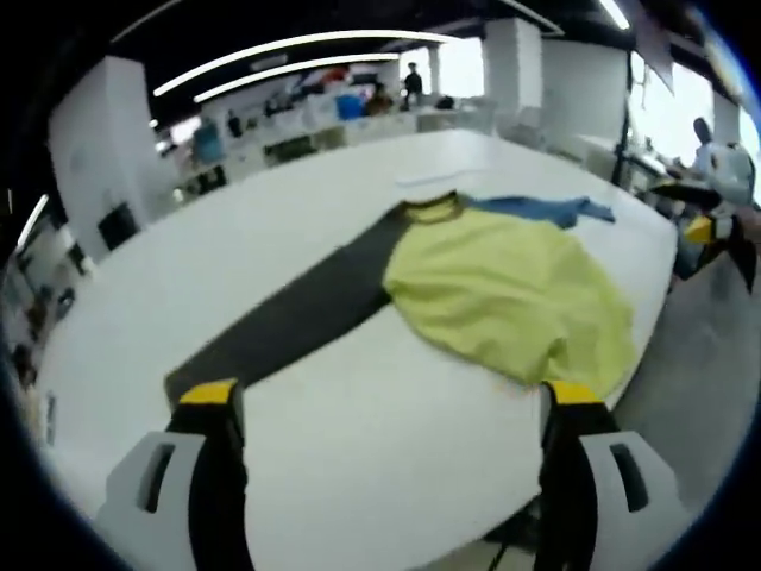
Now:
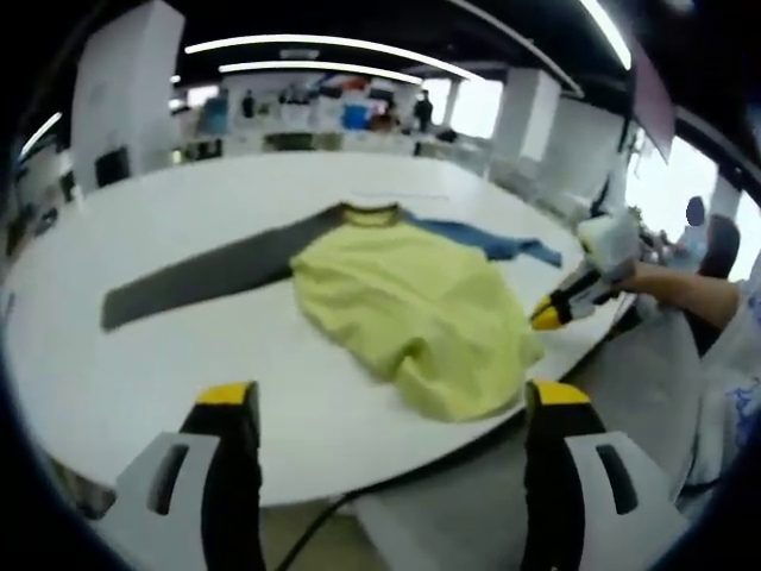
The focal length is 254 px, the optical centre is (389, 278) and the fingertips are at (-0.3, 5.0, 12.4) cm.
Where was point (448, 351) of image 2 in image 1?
[575, 341]
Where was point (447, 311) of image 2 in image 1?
[559, 298]
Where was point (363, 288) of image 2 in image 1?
[480, 297]
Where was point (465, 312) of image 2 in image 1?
[570, 294]
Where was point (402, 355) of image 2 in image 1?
[545, 358]
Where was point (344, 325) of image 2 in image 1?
[478, 344]
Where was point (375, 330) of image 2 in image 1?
[511, 340]
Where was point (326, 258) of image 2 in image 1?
[419, 271]
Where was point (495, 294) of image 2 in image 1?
[586, 268]
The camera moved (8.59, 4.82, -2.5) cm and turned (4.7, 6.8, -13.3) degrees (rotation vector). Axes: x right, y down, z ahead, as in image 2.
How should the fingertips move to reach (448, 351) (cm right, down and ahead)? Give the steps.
Match in image 1: (575, 341)
Lens distortion: too large to triangulate
Depth ≈ 24.5 cm
Right of the camera ≈ 5.9 cm
Down from the camera ≈ 7.4 cm
Offset = (right, down, depth) − fingertips = (5.9, 7.4, 24.5) − (-0.3, 5.0, 12.4) = (6.2, 2.4, 12.1) cm
Would the fingertips close on that exact spot? no
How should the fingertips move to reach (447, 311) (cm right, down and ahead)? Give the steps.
Match in image 1: (559, 298)
Lens distortion: too large to triangulate
Depth ≈ 29.7 cm
Right of the camera ≈ 7.0 cm
Down from the camera ≈ 3.9 cm
Offset = (right, down, depth) − fingertips = (7.0, 3.9, 29.7) − (-0.3, 5.0, 12.4) = (7.3, -1.1, 17.3) cm
Would the fingertips close on that exact spot? no
